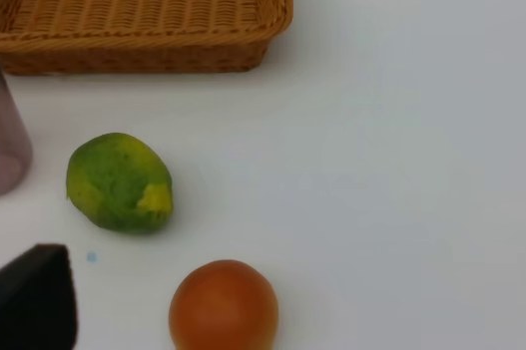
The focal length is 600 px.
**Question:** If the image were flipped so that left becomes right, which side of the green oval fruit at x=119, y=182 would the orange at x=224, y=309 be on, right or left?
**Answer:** left

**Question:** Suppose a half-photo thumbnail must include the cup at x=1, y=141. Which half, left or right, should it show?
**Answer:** left

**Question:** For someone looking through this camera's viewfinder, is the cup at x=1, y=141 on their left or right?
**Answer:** left

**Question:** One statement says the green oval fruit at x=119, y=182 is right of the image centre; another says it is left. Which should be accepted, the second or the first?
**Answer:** the second

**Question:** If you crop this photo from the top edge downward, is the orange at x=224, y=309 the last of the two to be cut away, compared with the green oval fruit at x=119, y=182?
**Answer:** yes

